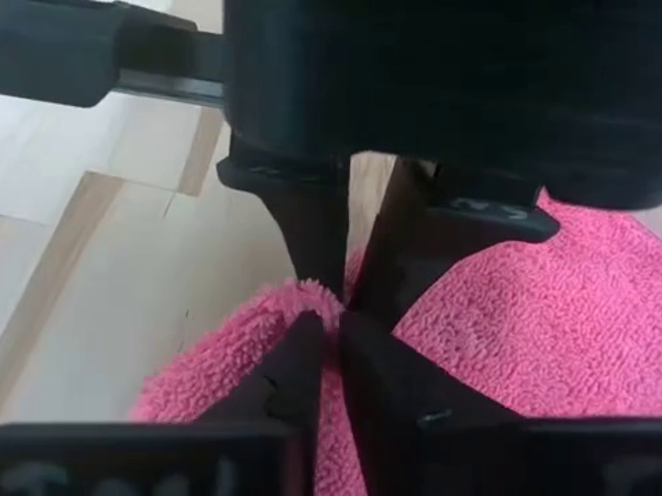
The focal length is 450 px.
By how much, and which way, is the pink towel at [574, 323] off to the side of the gripper? A rough figure will do.
10 cm to the right
how far away is the pink towel at [574, 323] from the camera in this shot
A rough figure will do.
18 cm
